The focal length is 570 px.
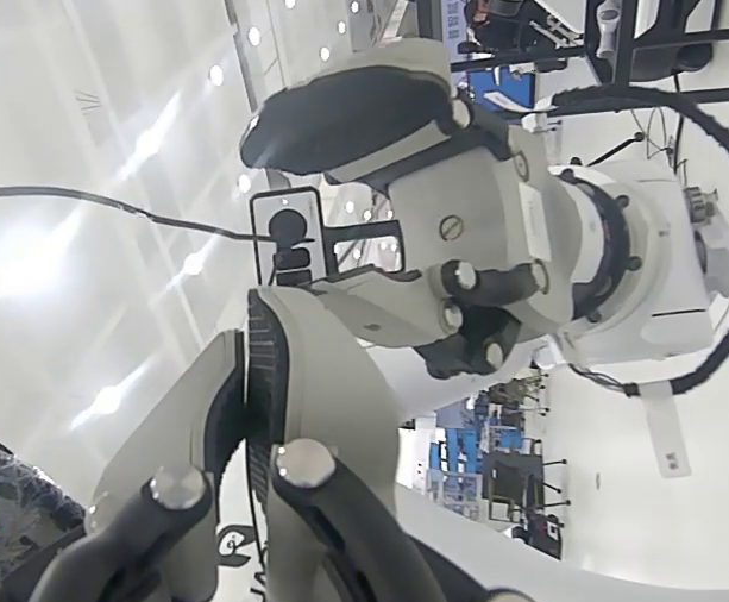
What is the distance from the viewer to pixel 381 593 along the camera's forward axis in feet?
0.24

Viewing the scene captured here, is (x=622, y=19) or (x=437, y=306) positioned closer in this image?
(x=437, y=306)

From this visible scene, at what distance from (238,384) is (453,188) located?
125mm

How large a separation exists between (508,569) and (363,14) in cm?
830.6

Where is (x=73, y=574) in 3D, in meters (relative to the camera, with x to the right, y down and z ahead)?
(-0.037, 0.036, 0.067)

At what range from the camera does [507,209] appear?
0.670 feet

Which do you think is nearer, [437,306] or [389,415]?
[389,415]

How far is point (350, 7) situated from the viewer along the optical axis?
7.71 meters

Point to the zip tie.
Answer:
(48,194)

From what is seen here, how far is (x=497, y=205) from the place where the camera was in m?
0.20

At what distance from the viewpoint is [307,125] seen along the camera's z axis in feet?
0.59

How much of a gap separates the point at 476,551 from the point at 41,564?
0.42m

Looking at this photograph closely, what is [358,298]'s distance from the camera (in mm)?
178

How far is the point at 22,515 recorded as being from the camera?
0.40 metres

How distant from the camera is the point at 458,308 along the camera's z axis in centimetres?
19.5

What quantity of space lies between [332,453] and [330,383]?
0.01 m

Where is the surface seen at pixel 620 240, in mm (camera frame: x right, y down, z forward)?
(102, -25, 257)
